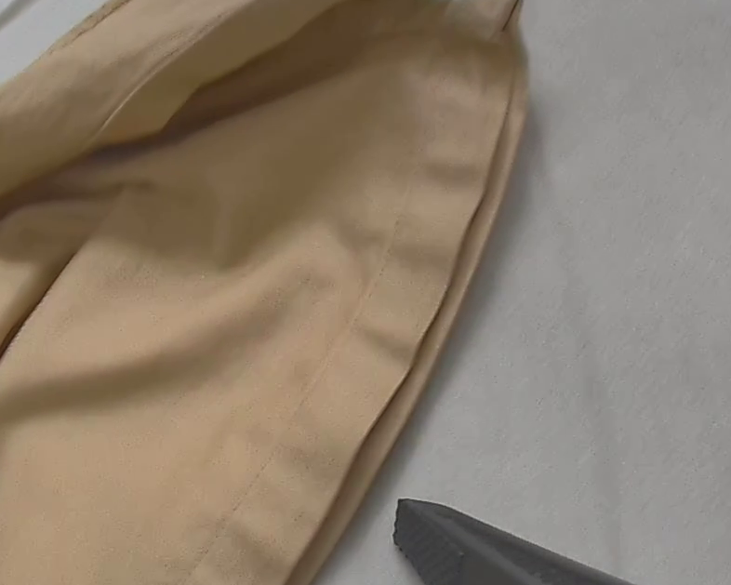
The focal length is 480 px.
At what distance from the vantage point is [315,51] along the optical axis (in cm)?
14.6

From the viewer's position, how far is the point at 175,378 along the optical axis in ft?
0.431

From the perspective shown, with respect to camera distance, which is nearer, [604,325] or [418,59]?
[604,325]

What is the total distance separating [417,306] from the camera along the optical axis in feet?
0.399

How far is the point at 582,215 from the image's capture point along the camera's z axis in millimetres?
120

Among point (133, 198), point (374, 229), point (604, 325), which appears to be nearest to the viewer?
point (604, 325)

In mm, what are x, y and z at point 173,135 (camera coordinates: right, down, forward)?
(-65, -56, 155)

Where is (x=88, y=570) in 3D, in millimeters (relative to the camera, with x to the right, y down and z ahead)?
(-72, 83, 112)

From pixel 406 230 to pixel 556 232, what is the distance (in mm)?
37

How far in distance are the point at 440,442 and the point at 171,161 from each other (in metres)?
0.117

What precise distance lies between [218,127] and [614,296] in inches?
4.81

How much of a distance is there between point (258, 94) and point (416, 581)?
5.68 inches

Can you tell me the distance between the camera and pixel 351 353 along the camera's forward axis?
12.3 centimetres

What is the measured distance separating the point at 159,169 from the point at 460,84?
0.099 meters

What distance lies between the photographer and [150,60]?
0.392ft

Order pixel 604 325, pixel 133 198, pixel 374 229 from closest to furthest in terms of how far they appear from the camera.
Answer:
pixel 604 325 < pixel 374 229 < pixel 133 198

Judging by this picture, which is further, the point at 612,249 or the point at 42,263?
the point at 42,263

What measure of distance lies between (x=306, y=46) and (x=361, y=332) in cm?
9.1

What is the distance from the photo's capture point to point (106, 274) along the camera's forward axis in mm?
143

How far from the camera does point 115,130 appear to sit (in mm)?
133

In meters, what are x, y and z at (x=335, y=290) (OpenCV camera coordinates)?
(-0.008, 0.000, 0.131)

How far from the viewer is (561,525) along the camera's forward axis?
9.4 centimetres

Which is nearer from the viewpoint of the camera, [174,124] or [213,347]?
[213,347]
